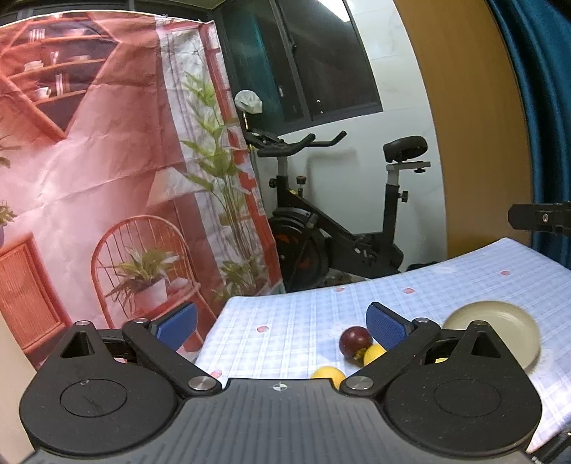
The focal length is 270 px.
Find the distance between the surface at (215, 218) and the camera.
=> 43.6 inches
Estimate depth: the surface at (419, 192).
=> 49.5 inches
For this image, determine the depth of the surface at (442, 294).
=> 19.8 inches
Give the depth of the surface at (434, 74) relative to the camera.
=> 22.2 inches
From the camera's point of view, which is nearer: the surface at (82, 198) or the surface at (286, 210)?
=> the surface at (82, 198)
What depth would a depth sensor at the camera report for the surface at (250, 122)?
=> 68.6 inches
